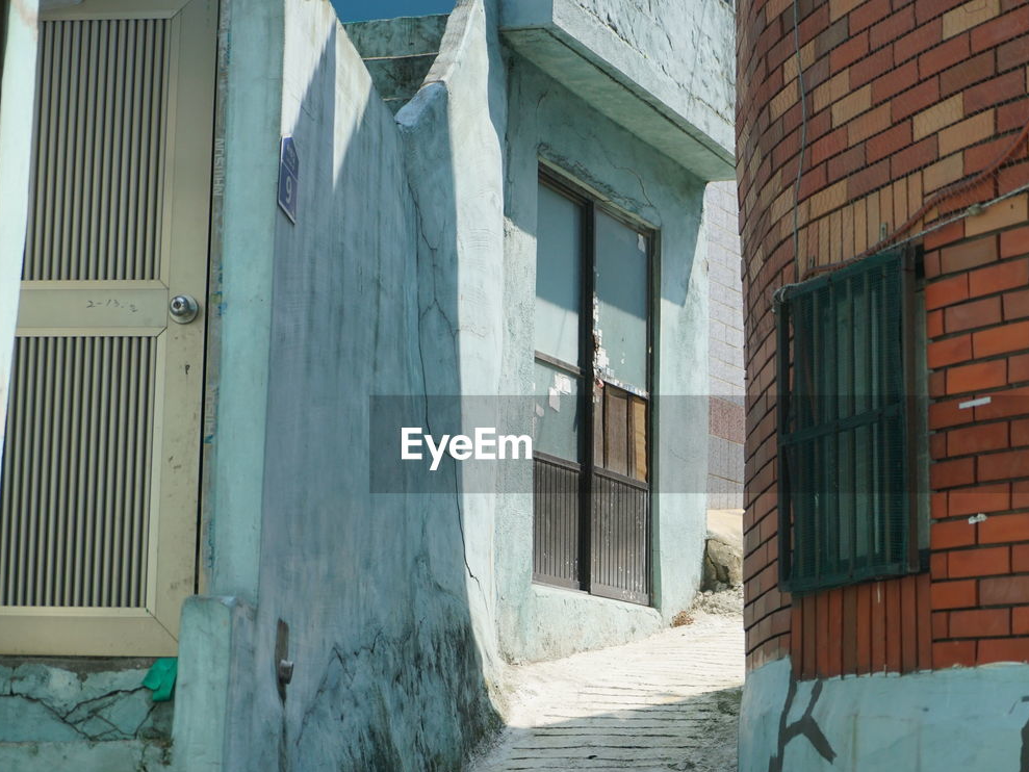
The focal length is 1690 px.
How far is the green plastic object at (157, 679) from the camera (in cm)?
588.7
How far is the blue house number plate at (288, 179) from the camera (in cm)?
633.2
